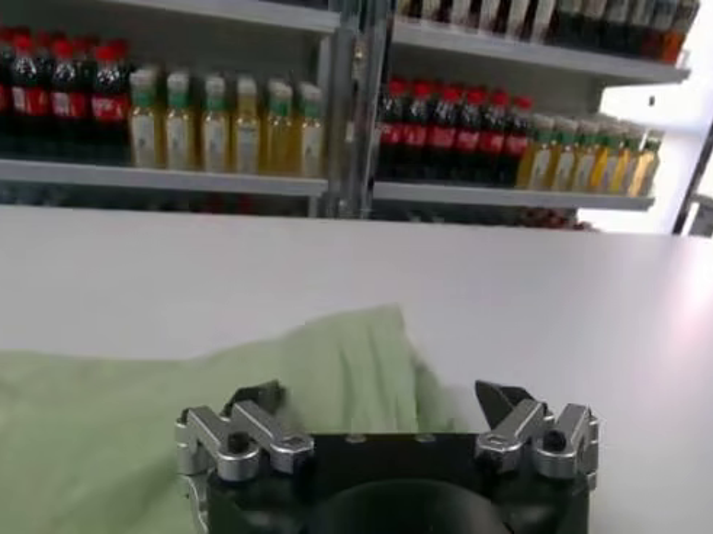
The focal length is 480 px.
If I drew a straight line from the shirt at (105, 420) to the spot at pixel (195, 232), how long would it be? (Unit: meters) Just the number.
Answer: 0.305
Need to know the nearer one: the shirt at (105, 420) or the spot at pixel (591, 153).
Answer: shirt at (105, 420)
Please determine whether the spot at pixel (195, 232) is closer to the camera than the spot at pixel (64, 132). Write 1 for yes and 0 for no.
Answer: 1
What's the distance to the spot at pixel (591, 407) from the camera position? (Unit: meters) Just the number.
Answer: 0.321
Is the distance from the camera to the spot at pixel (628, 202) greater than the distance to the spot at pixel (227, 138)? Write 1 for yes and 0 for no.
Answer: 1
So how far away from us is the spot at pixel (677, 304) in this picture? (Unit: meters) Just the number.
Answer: 0.511
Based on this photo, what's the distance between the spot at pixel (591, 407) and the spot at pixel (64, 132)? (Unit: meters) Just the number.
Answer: 1.068
